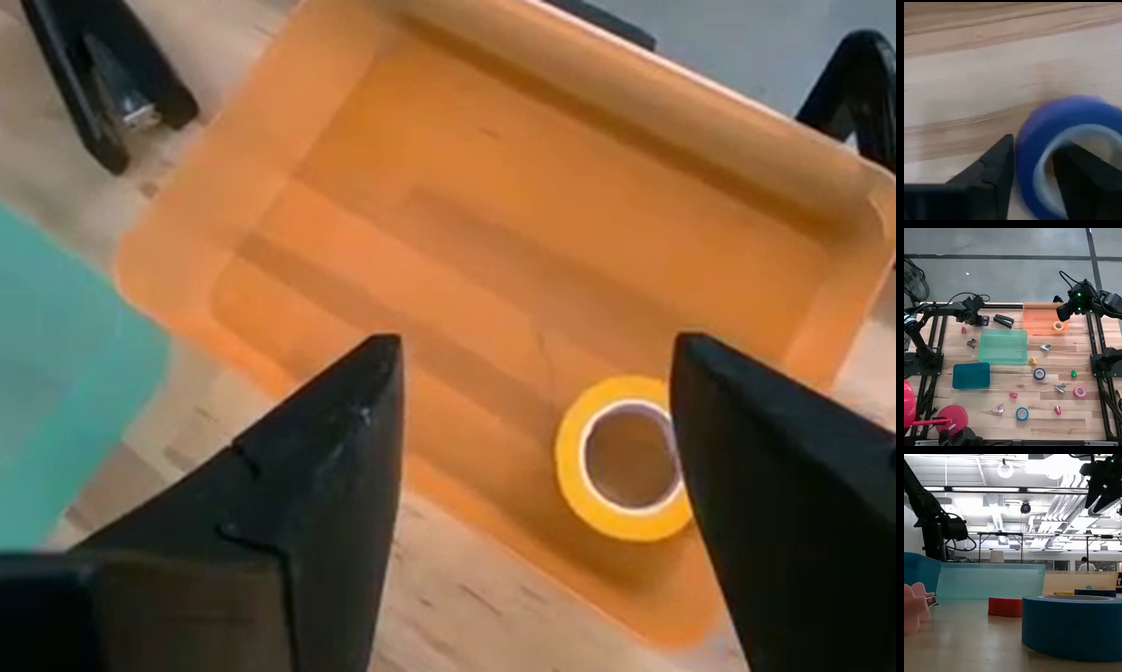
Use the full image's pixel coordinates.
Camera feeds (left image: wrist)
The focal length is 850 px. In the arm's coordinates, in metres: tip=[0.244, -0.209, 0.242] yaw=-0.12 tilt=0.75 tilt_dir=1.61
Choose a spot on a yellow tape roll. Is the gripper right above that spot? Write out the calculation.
Yellow tape roll: pixel (626, 457)
Where the gripper would land: (585, 493)
Error right in the image ≈ 0.017 m
Error up in the image ≈ 0.015 m
Image right, in the arm's axes = (cos(yaw), sin(yaw)) = (cos(-0.12), sin(-0.12)) = (0.993, -0.120)
Image up, in the arm's axes = (-sin(yaw), cos(yaw)) = (0.120, 0.993)
Move = error right × image right + error up × image up = 0.017 × (0.993, -0.120) + 0.015 × (0.120, 0.993) = (0.019, 0.013) m
Target = tip + move = (0.244, -0.209) + (0.019, 0.013) = (0.263, -0.196) m
Distance to move = √(0.019² + 0.013²) = 0.023 m
Lined up (within 0.02 m)? 0.023 ≥ 0.02, so no
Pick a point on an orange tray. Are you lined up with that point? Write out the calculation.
Orange tray: pixel (764, 199)
Where the gripper would land: (585, 493)
Error right in the image ≈ 0.084 m
Error up in the image ≈ 0.123 m
Image right, in the arm's axes = (cos(yaw), sin(yaw)) = (cos(-0.12), sin(-0.12)) = (0.993, -0.120)
Image up, in the arm's axes = (-sin(yaw), cos(yaw)) = (0.120, 0.993)
Move = error right × image right + error up × image up = 0.084 × (0.993, -0.120) + 0.123 × (0.120, 0.993) = (0.098, 0.112) m
Target = tip + move = (0.244, -0.209) + (0.098, 0.112) = (0.342, -0.097) m
Distance to move = √(0.098² + 0.112²) = 0.149 m
Lined up (within 0.02 m)? 0.149 ≥ 0.02, so no
